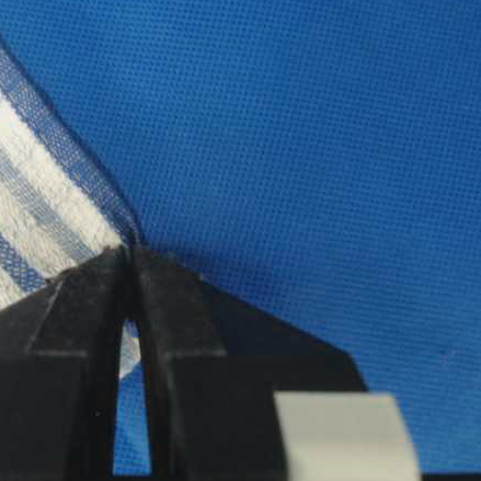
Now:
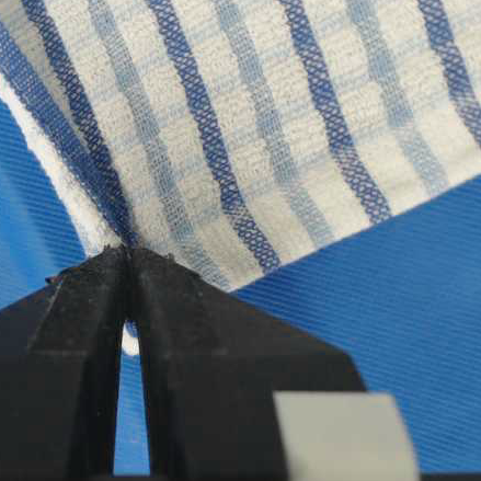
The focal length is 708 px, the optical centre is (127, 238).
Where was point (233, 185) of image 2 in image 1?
out of view
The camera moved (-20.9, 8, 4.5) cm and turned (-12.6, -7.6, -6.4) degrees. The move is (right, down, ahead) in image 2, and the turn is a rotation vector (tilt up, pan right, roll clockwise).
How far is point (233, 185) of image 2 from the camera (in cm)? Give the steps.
In image 1: out of view, so can't triangulate
Depth by eye: about 17.6 cm
